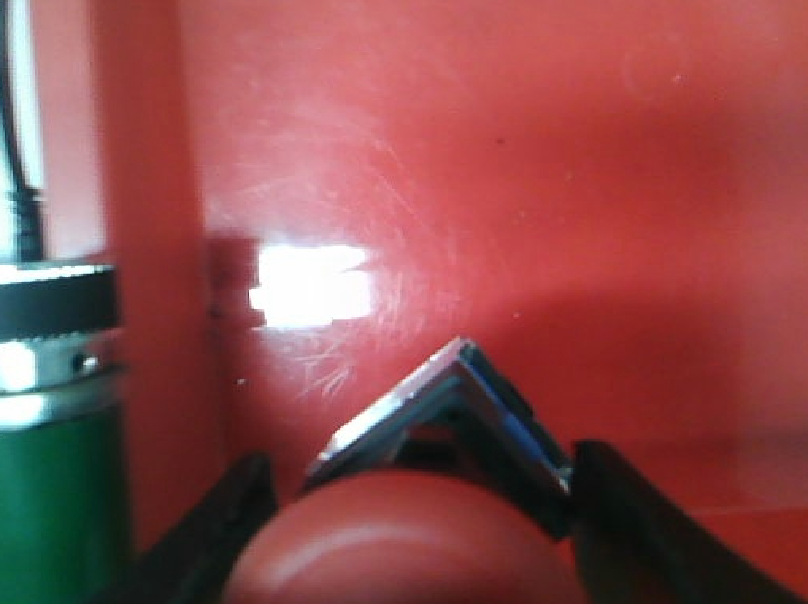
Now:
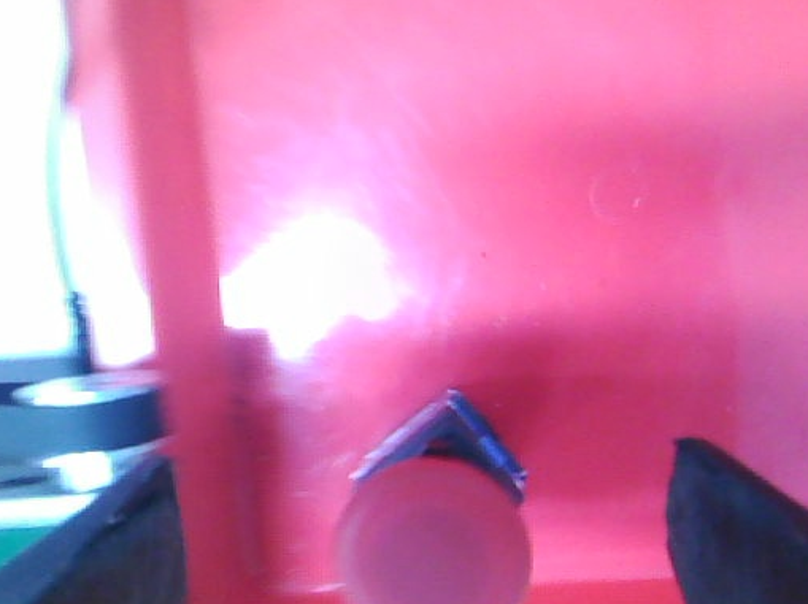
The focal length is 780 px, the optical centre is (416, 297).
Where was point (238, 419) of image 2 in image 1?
[215, 334]
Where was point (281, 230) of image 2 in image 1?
[267, 115]
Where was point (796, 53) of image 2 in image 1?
out of view
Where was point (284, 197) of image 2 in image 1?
[271, 76]
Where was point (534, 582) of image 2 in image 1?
hidden
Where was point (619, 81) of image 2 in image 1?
out of view
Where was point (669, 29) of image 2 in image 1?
out of view
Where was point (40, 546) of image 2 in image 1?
on the gripper
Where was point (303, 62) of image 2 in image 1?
out of view
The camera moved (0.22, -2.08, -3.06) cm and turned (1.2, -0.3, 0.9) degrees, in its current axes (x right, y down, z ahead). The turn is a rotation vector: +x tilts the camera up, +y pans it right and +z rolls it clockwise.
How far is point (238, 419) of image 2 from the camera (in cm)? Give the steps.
Match in image 1: (215, 334)
Lens distortion: small
With the camera's turn undone = (215, 334) rotated by (-1.2, 0.3, -0.9) degrees = (220, 353)
Parallax in y = 353 - 419 = -66 px
Pixels from centre = 353 - 297 = 56 px
Depth = (focal length * move down - pixels from centre * move ahead) / parallax = (780 * (-2.08) - 56 * (-3.06)) / (-66) = (-1622.4 - (-171.36)) / (-66) = -1451.04 / (-66) = 22.0 cm
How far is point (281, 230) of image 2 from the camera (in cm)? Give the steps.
Match in image 1: (267, 115)
Lens distortion: small
With the camera's turn undone = (267, 115) rotated by (-1.2, 0.3, -0.9) degrees = (269, 135)
Parallax in y = 135 - 230 = -95 px
Pixels from centre = 135 - 297 = -162 px
Depth = (focal length * move down - pixels from centre * move ahead) / parallax = (780 * (-2.08) - (-162) * (-3.06)) / (-95) = (-1622.4 - 495.72) / (-95) = -2118.12 / (-95) = 22.3 cm
